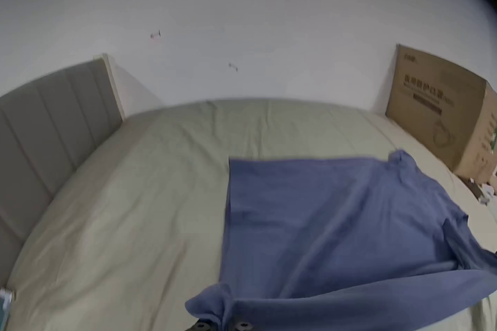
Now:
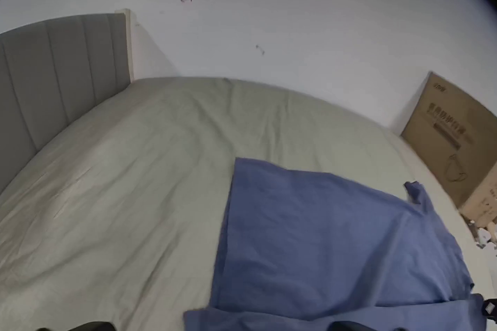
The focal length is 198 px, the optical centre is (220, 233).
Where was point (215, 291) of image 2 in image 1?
[220, 283]
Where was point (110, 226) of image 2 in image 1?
[131, 247]
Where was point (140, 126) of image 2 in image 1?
[140, 162]
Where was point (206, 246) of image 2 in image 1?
[209, 250]
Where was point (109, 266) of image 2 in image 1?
[136, 277]
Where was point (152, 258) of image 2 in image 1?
[168, 266]
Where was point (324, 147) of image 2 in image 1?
[304, 148]
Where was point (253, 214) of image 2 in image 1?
[244, 219]
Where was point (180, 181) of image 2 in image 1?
[182, 203]
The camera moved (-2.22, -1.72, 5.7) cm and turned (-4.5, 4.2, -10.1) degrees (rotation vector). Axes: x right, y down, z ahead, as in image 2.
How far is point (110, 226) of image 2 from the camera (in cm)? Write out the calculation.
Match in image 1: (131, 247)
Lens distortion: too large to triangulate
Depth by eye ≈ 22.1 cm
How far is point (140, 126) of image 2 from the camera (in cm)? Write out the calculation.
Match in image 1: (140, 162)
Lens distortion: too large to triangulate
Depth by eye ≈ 37.5 cm
